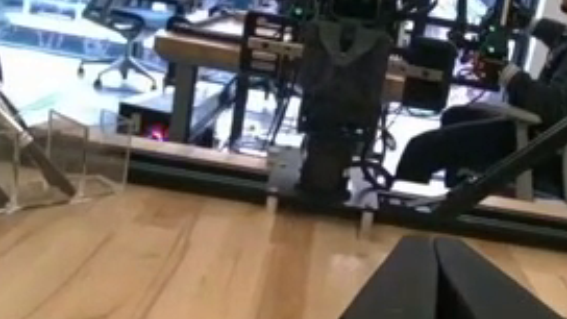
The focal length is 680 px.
Operator: What depth would a depth sensor at the camera report for pixel (69, 182)?
Robot: 0.70 m
Operator: the depth at pixel (415, 286)?
Robot: 0.08 m
Operator: Which is the far one, pixel (553, 111) or pixel (280, 317)?
Robot: Pixel (553, 111)
Operator: Does pixel (136, 34) lie beyond 2 m of the camera?
Robot: Yes
Operator: How far away from the viewer does pixel (63, 34) sit?
Robot: 4.24 m
Operator: Camera-to-pixel (113, 5) range?
Robot: 4.10 m
